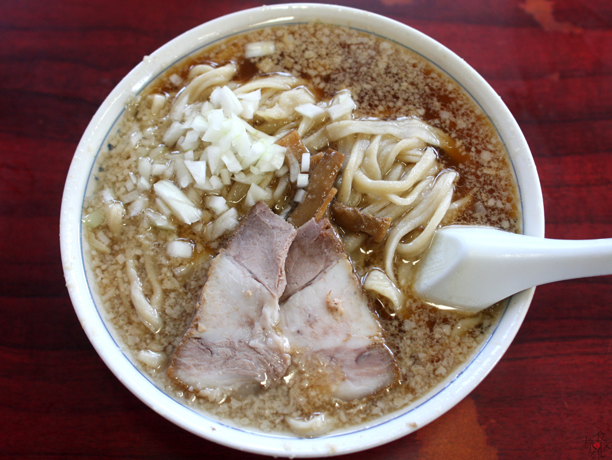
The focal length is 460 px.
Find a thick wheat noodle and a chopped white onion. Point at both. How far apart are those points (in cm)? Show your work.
Thick wheat noodle: pixel (386, 129), depth ≈ 22.4 cm
Chopped white onion: pixel (177, 201), depth ≈ 21.1 cm
Offset in the image plane ≈ 10.5 cm
Depth offset = 22.4 - 21.1 = 1.3 cm
Total distance = √(offset in the image plane² + depth offset²) = √(10.5² + 1.3²) = 10.6 cm
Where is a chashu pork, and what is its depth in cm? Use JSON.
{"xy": [239, 311], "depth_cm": 20.3}
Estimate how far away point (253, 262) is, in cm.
20.7
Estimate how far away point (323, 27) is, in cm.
23.1
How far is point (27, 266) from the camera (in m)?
0.233
